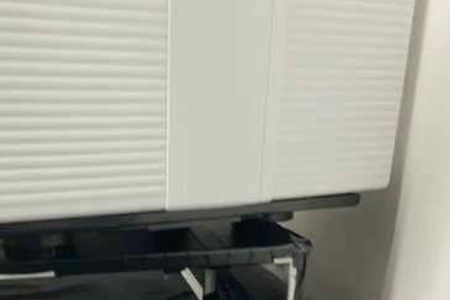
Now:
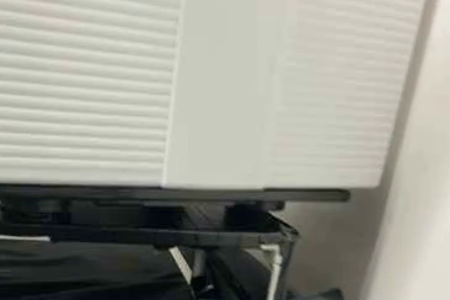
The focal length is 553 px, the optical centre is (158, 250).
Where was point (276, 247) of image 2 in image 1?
[289, 260]
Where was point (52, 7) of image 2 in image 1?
[34, 38]
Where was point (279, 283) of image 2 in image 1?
[296, 297]
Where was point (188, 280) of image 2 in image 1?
[200, 299]
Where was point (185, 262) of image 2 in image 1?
[196, 282]
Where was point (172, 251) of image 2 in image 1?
[183, 273]
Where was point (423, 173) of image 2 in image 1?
[434, 169]
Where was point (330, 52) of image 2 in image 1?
[325, 54]
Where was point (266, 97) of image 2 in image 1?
[263, 107]
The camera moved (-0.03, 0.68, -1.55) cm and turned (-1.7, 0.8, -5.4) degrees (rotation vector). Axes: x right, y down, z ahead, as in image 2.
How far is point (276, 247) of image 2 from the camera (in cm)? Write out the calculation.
In image 1: (289, 260)
Lens distortion: small
Corrected for the turn = (289, 260) rotated by (1.7, -0.8, 5.4) degrees = (280, 255)
Parallax in y = 255 − 247 = 8 px, too small to triangulate
Estimated depth ≈ 45.1 cm
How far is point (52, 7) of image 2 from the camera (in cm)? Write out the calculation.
In image 1: (34, 38)
Lens distortion: small
Corrected for the turn = (34, 38) rotated by (1.7, -0.8, 5.4) degrees = (46, 7)
Parallax in x = 46 − 52 = -6 px, too small to triangulate
Estimated depth ≈ 32.9 cm
